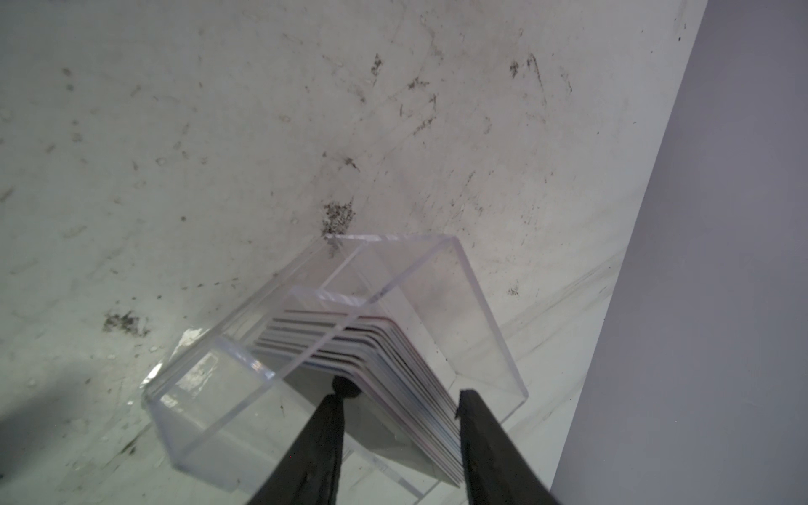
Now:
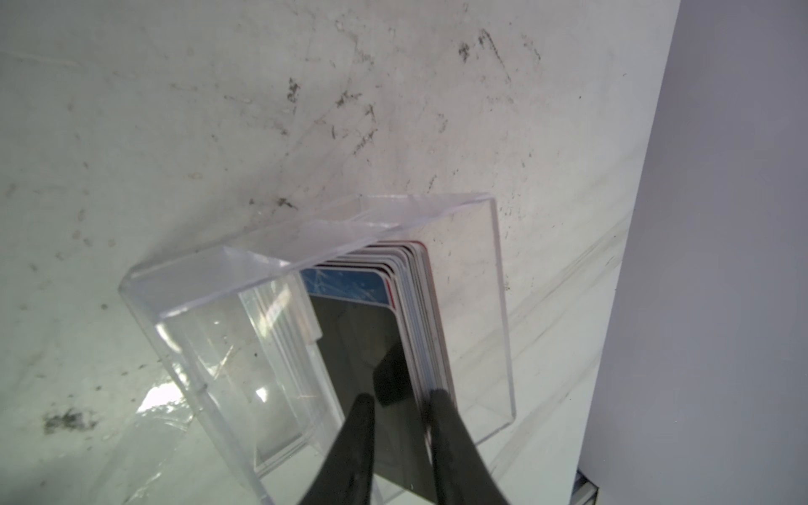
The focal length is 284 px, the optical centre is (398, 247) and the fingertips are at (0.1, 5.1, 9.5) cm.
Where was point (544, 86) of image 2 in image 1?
[572, 115]
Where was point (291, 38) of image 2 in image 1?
[383, 20]
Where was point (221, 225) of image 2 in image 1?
[296, 169]
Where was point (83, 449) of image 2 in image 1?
[131, 355]
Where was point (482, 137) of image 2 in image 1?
[517, 147]
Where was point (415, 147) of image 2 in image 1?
[463, 141]
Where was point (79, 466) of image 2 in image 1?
[124, 372]
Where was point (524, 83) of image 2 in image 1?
[556, 108]
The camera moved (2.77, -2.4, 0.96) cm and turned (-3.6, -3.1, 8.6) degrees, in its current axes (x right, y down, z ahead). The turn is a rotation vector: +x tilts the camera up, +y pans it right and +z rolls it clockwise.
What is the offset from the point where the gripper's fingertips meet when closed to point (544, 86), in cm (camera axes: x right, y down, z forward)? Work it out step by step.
Same point in image 1: (572, 115)
Lens distortion: small
With the camera's turn undone = (572, 115) rotated by (3.6, 3.1, -8.6) degrees = (576, 60)
Parallax in x = 576 - 544 = 32 px
Pixels from centre = 576 - 398 = 178 px
Depth = (focal length * move right - pixels from centre * move ahead) / parallax = (284 * 2.77 - 178 * 0.96) / 32 = (786.68 - 170.88) / 32 = 615.8 / 32 = 19.2 cm
Right of the camera: about 9.9 cm
Down from the camera: about -10.1 cm
From the fingertips = (right, down, depth) - fingertips = (9.9, -10.1, 19.2) - (0.1, 5.1, 9.5) = (9.8, -15.2, 9.7) cm
Between the fingers? no
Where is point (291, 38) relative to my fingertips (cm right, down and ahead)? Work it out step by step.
Same point in image 1: (383, 20)
Lens distortion: small
With the camera's turn undone = (383, 20) rotated by (3.6, 3.1, -8.6) degrees = (361, -6)
Parallax in x = 361 - 291 = 70 px
Pixels from centre = 361 - 398 = -37 px
Depth = (focal length * move right - pixels from centre * move ahead) / parallax = (284 * 2.77 - (-37) * 0.96) / 70 = (786.68 - (-35.52)) / 70 = 822.2 / 70 = 11.7 cm
Right of the camera: about -4.4 cm
Down from the camera: about -8.0 cm
From the fingertips = (right, down, depth) - fingertips = (-4.4, -8.0, 11.7) - (0.1, 5.1, 9.5) = (-4.5, -13.1, 2.2) cm
Between the fingers? no
